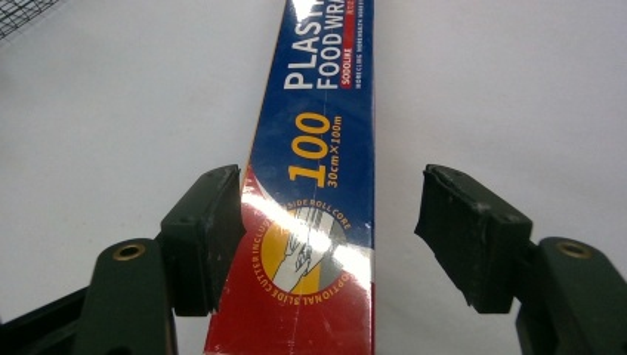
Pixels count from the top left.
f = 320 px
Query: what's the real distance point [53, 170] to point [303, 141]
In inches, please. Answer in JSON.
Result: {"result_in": 7.4}
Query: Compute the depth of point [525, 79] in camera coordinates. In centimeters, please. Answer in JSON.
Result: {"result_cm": 20.6}
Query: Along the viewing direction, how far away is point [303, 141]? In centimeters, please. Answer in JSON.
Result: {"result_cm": 13.3}
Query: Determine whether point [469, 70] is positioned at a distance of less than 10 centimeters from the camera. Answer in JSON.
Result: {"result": false}
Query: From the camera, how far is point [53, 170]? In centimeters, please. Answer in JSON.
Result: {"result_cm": 21.3}
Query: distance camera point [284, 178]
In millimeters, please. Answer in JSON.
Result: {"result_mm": 125}
